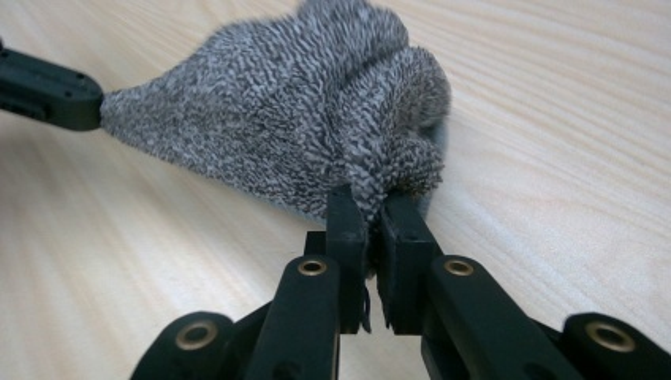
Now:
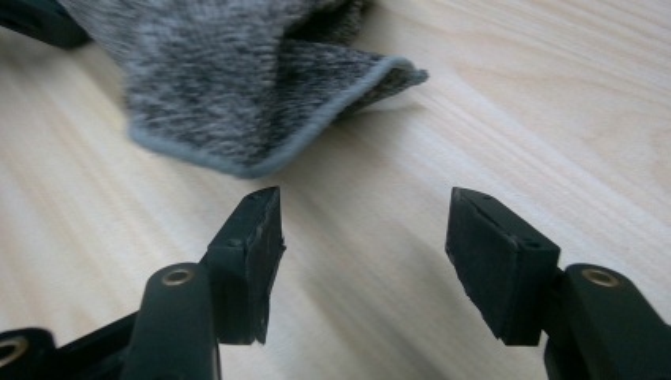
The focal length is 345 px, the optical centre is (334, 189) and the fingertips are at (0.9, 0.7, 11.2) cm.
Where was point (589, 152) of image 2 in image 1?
[591, 279]
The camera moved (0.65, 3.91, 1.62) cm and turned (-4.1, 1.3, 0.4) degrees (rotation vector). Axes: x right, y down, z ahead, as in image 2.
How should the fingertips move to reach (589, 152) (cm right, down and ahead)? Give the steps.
Match in image 1: (591, 279)
Lens distortion: small
Without the rotation = (591, 279) rotated by (4.1, -1.3, -0.4) degrees = (576, 250)
Disparity in y = 250 − 152 = 98 px
Pixels from centre = 250 − 189 = 61 px
Depth = (focal length × move down − pixels from centre × move ahead) / disparity = (345 × 3.91 − 61 × 1.62) / 98 = (1348.95 − 98.82) / 98 = 1250.13 / 98 = 12.8 cm
Right of the camera = (x − centre x) × depth / focal length = (589 − 334) × 12.8 / 345 = 9.5 cm
Down from the camera = (y − centre y) × depth / focal length = (152 − 189) × 12.8 / 345 = -1.4 cm
From the fingertips = (right, down, depth) − fingertips = (9.5, -1.4, 12.8) − (0.9, 0.7, 11.2) = (8.6, -2.1, 1.6) cm
Between the fingers? no
